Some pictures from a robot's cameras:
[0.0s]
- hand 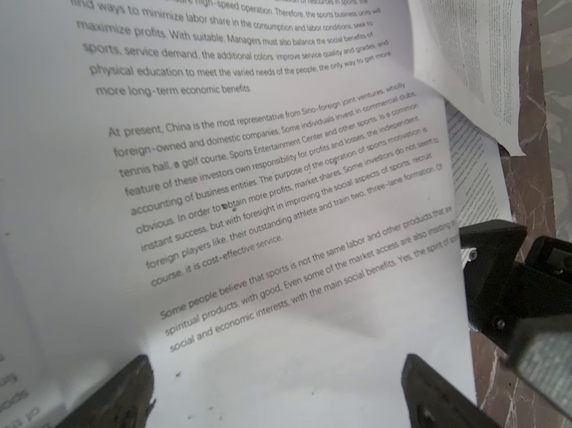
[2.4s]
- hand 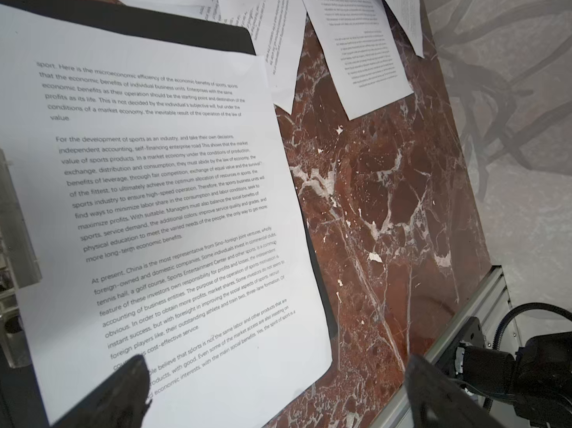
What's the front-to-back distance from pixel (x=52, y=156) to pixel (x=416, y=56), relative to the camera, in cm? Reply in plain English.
By about 36.8 centimetres.
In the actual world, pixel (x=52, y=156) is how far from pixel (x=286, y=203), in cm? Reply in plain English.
approx 17.9 centimetres
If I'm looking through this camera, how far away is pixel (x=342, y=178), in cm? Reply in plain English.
Estimated at 32.5 centimetres.
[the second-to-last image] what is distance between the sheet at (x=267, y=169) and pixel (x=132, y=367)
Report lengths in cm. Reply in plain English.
They're about 8.4 centimetres apart.
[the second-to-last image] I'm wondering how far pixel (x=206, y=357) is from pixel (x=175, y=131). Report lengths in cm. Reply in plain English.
roughly 8.3 centimetres
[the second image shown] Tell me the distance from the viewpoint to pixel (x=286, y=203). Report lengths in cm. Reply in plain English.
About 26.0 centimetres from the camera.
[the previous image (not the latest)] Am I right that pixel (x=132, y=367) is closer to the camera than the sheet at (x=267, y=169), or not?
Yes.
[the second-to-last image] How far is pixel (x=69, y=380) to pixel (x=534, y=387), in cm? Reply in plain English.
About 13.9 centimetres, straight-line.
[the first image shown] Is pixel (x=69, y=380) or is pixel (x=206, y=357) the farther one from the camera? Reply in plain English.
The more distant is pixel (x=206, y=357).
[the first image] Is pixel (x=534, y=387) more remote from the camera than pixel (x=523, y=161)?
No.
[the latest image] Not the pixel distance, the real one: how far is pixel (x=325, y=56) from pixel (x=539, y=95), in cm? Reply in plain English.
Just about 47.7 centimetres.
